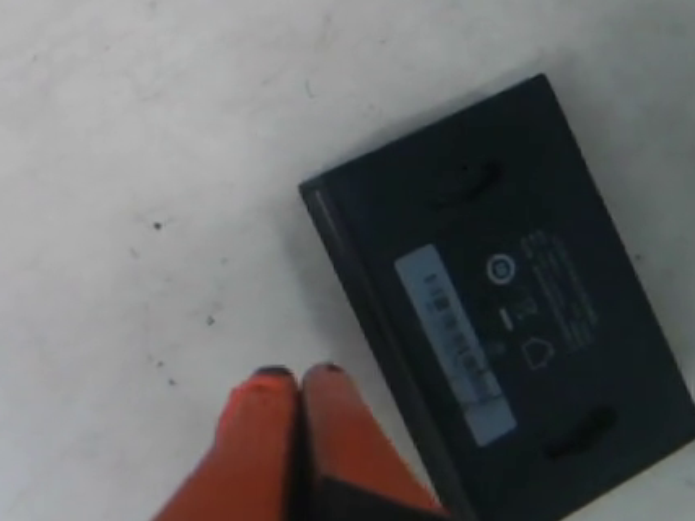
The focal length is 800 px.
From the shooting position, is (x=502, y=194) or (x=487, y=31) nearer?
(x=502, y=194)

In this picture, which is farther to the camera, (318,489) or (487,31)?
(487,31)

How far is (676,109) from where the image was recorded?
19.6 centimetres

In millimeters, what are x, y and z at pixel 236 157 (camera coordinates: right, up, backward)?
(-24, 22, -169)

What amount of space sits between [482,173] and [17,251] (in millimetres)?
94

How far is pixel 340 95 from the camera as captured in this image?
17.5 centimetres

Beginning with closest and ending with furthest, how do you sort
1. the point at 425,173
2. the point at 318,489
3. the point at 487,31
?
1. the point at 318,489
2. the point at 425,173
3. the point at 487,31

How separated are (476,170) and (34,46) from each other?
0.306 feet

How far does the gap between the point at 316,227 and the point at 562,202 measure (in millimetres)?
50

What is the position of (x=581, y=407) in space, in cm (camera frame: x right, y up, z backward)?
(4.6, -2.9, -16.5)

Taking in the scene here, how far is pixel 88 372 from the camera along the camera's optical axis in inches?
6.36

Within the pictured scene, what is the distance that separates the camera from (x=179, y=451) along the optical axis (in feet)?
0.545

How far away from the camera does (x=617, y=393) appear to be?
16.7 cm

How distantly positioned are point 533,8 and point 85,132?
0.345ft

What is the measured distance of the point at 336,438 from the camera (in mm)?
95

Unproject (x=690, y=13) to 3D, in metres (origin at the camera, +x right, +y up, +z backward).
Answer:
(0.082, 0.059, -0.197)

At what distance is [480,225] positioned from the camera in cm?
16.0

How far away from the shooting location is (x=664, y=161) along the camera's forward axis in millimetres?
195

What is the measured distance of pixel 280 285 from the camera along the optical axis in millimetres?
171

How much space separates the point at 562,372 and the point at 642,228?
0.049 meters

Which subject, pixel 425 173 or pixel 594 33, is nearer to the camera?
pixel 425 173

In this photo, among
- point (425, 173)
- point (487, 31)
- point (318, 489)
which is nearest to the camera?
point (318, 489)

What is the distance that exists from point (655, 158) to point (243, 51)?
0.100 m
